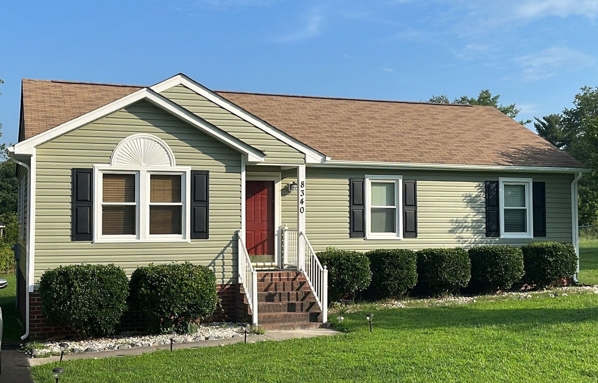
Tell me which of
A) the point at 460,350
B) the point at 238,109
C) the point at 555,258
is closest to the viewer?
the point at 460,350

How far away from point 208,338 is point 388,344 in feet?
10.1

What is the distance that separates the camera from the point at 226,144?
12.4m

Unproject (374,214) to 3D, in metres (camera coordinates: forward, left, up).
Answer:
(15.55, -1.84, -0.56)

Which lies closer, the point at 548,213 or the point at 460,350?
the point at 460,350

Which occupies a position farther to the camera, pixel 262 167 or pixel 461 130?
pixel 461 130

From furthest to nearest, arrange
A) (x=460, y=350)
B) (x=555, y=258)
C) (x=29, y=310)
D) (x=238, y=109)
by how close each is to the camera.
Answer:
(x=555, y=258) → (x=238, y=109) → (x=29, y=310) → (x=460, y=350)

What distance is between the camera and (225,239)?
12391 mm

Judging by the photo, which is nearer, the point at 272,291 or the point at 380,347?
the point at 380,347

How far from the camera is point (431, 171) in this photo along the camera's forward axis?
52.3 feet

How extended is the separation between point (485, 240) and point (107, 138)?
31.8 feet

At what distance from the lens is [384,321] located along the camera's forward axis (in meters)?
11.8

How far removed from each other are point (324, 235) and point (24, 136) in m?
6.78

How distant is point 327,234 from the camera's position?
49.2 feet

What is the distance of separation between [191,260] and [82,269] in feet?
6.92

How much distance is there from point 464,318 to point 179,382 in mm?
6114

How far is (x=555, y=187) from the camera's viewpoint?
17.0 meters

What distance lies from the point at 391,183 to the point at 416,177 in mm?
644

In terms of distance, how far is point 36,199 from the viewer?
11.2m

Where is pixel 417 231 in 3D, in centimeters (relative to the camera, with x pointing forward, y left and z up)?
(1573, -291, -99)

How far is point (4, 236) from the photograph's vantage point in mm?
27141

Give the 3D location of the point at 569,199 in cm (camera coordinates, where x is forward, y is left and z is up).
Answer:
(1712, -722, -21)

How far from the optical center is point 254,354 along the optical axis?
921 cm
